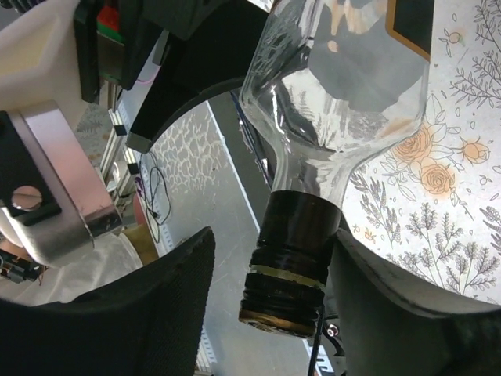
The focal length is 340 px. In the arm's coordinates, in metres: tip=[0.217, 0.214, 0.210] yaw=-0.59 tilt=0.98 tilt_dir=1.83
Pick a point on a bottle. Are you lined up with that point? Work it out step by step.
Bottle: pixel (333, 92)
Where the gripper would land if lowered straight down: (459, 164)
Error right in the picture ≈ 0.022 m, ignoring height (the point only appears left of the landing spot because of the viewpoint)
Error up in the picture ≈ 0.059 m
Picture right, in the arm's axes = (cos(yaw), sin(yaw)) = (cos(-0.59), sin(-0.59)) = (0.831, -0.556)
Picture up, in the arm's axes = (-sin(yaw), cos(yaw)) = (0.556, 0.831)
Move = error right × picture right + error up × picture up = 0.022 × (0.831, -0.556) + 0.059 × (0.556, 0.831) = (0.051, 0.037) m
New position = tip + move = (0.217, 0.214) + (0.051, 0.037) = (0.268, 0.251) m
Length of the move = √(0.051² + 0.037²) = 0.063 m
Lined up (within 0.02 m)? 0.063 ≥ 0.02, so no
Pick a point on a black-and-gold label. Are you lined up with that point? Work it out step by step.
Black-and-gold label: pixel (415, 37)
Where the gripper would land if lowered straight down: (459, 164)
Error right in the picture ≈ 0.036 m, ignoring height (the point only appears left of the landing spot because of the viewpoint)
Error up in the picture ≈ 0.079 m
Picture right, in the arm's axes = (cos(yaw), sin(yaw)) = (cos(-0.59), sin(-0.59)) = (0.831, -0.556)
Picture up, in the arm's axes = (-sin(yaw), cos(yaw)) = (0.556, 0.831)
Move = error right × picture right + error up × picture up = 0.036 × (0.831, -0.556) + 0.079 × (0.556, 0.831) = (0.074, 0.046) m
New position = tip + move = (0.217, 0.214) + (0.074, 0.046) = (0.291, 0.260) m
Length of the move = √(0.074² + 0.046²) = 0.087 m
Lined up (within 0.02 m)? 0.087 ≥ 0.02, so no
